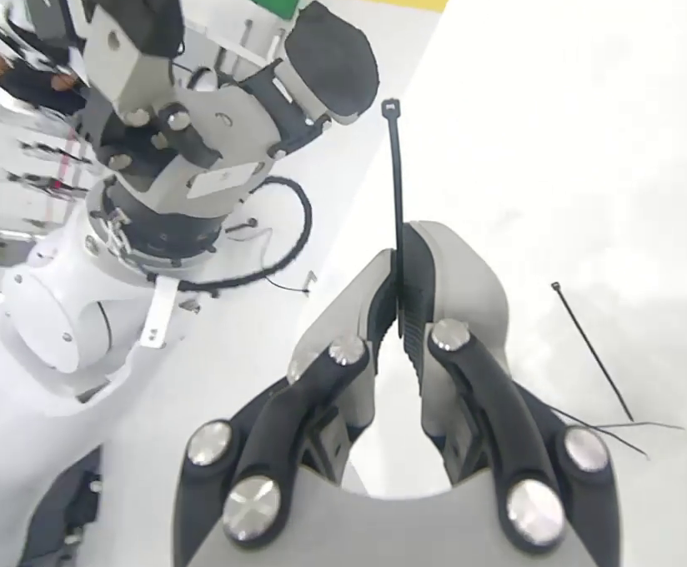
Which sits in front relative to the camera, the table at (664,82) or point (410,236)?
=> point (410,236)
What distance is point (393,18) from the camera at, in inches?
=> ~58in
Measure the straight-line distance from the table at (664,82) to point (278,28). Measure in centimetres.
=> ~268cm
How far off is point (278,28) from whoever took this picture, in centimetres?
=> ~232cm
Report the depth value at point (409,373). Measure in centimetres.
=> ~37cm
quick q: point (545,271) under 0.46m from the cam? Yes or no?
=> yes
